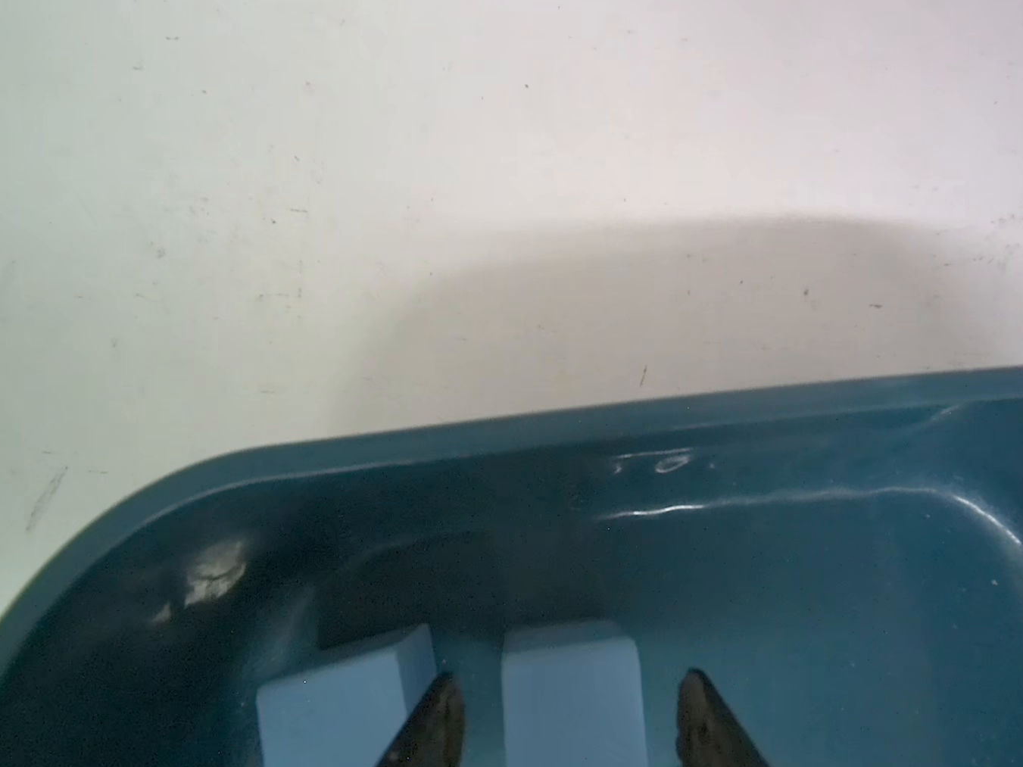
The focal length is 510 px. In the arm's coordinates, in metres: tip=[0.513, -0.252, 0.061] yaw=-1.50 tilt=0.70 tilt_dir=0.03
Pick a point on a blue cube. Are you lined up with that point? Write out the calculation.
Blue cube: at (575, 734)
Where the gripper would land if lowered straight down: (571, 677)
Offset right in the image ≈ 0.001 m
Offset up in the image ≈ -0.010 m
Image right, in the arm's axes = (cos(yaw), sin(yaw)) = (cos(-1.50), sin(-1.50)) = (0.071, -0.997)
Image up, in the arm's axes = (-sin(yaw), cos(yaw)) = (0.997, 0.071)
Move = offset right · image right + offset up · image up = 0.001 · (0.071, -0.997) + (-0.010) · (0.997, 0.071) = (-0.010, -0.002) m
Target = tip + move = (0.513, -0.252) + (-0.010, -0.002) = (0.503, -0.254) m
Distance to move = √((-0.010)² + (-0.002)²) = 0.010 m
Lined up (within 0.02 m)? 0.010 < 0.02, so yes
